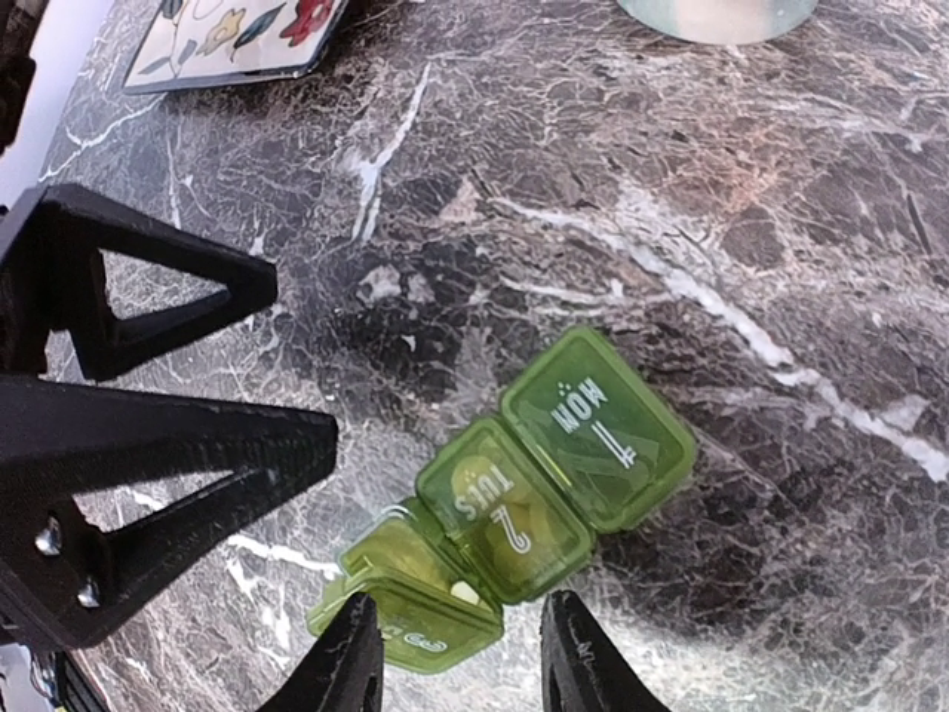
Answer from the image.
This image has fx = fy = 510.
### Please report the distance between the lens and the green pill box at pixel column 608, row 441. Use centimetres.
~10.1cm.

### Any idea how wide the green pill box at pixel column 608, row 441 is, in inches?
~1.1in.

